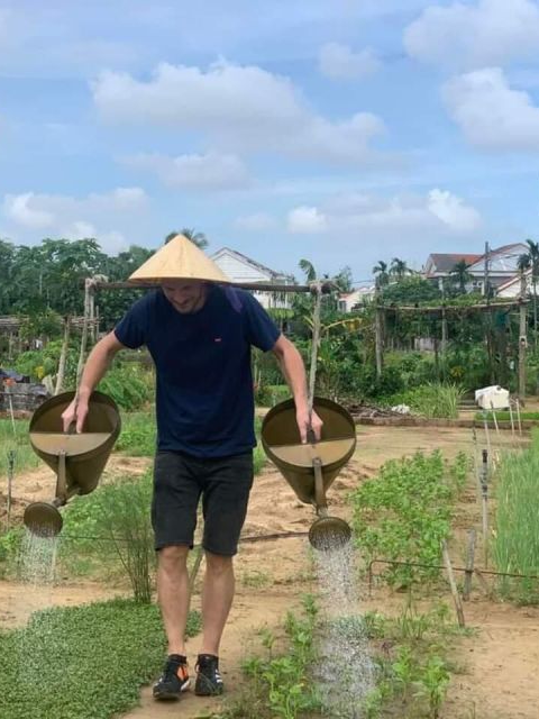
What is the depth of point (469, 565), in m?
4.668
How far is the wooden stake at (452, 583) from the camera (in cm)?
413.5
